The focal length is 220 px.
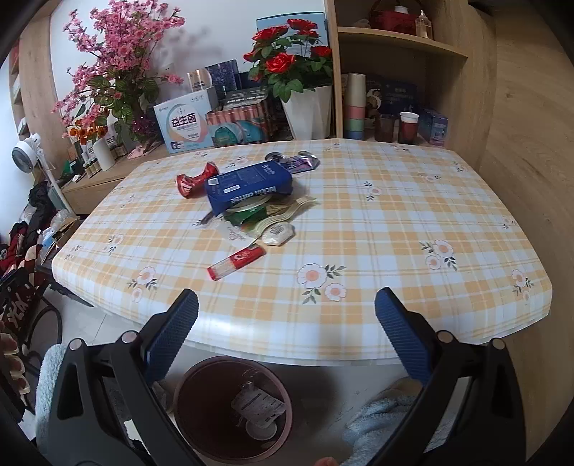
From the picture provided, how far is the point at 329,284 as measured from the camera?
0.894 ft

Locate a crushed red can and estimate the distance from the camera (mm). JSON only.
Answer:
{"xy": [196, 180], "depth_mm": 440}

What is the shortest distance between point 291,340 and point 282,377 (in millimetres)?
496

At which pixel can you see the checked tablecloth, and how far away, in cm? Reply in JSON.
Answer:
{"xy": [359, 222], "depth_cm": 34.8}

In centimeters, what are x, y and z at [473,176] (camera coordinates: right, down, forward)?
(51.2, -14.8, 43.4)

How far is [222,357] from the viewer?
1.350 feet

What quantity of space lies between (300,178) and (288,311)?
0.302 metres

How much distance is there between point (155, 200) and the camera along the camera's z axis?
0.485 meters

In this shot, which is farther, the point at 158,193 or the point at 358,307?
the point at 158,193

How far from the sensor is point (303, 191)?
1.414 feet

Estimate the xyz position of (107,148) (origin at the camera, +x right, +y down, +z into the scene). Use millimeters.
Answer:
(-1072, -485, 925)

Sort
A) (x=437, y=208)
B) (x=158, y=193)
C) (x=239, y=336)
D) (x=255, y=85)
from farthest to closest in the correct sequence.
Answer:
1. (x=255, y=85)
2. (x=158, y=193)
3. (x=437, y=208)
4. (x=239, y=336)

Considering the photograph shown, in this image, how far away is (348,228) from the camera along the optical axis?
0.342 metres

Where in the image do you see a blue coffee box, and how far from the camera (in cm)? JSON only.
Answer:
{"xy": [250, 186], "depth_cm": 36.1}

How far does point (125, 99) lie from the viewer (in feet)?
2.442

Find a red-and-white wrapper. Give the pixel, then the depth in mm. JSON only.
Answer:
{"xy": [236, 262], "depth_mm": 304}

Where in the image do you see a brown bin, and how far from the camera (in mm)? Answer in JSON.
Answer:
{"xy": [232, 407], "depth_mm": 480}

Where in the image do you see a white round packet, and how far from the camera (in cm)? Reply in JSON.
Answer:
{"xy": [277, 234], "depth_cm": 33.0}

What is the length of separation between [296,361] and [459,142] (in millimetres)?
784

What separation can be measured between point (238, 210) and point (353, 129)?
48.9cm

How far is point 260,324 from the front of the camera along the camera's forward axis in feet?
0.792

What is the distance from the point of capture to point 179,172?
58.9 centimetres

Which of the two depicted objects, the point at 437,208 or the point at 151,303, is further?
the point at 437,208
